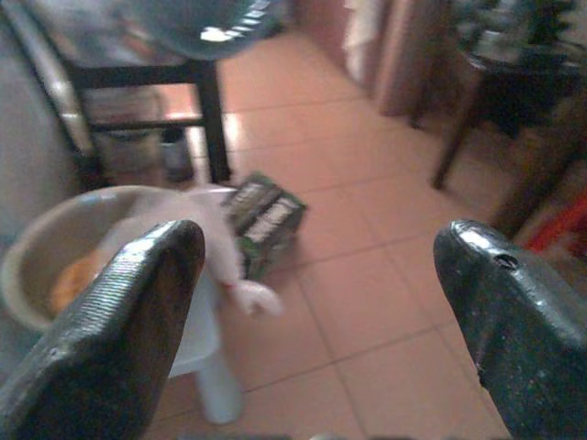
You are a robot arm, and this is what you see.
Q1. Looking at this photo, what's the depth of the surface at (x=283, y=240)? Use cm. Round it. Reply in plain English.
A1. Somewhere near 96 centimeters.

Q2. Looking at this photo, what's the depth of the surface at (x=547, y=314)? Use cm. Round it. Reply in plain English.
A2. Somewhere near 6 centimeters.

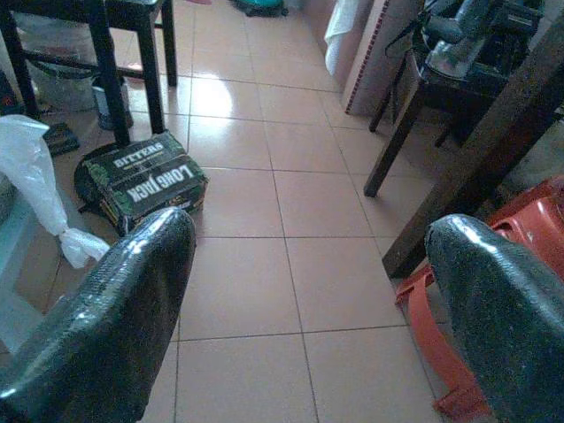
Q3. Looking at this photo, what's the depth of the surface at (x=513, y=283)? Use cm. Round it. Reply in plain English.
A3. Somewhere near 7 centimeters.

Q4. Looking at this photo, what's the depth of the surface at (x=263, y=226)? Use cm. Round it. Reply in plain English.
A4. Somewhere near 100 centimeters.

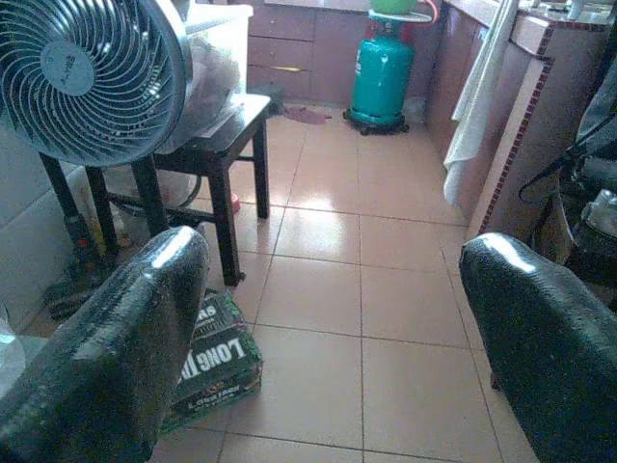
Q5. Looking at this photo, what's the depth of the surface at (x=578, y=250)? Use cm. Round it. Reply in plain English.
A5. Somewhere near 66 centimeters.

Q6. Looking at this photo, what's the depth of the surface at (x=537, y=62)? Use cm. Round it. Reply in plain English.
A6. Somewhere near 96 centimeters.

